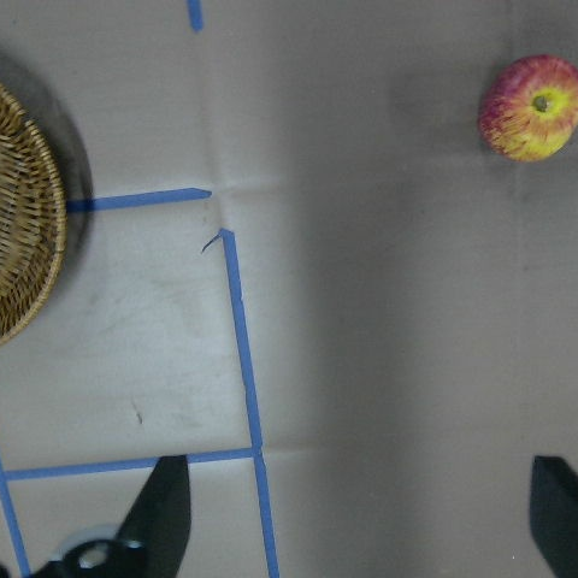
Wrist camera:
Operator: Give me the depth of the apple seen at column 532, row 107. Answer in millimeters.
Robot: Looks like 390mm.
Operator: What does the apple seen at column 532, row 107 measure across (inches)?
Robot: Close to 2.5in.
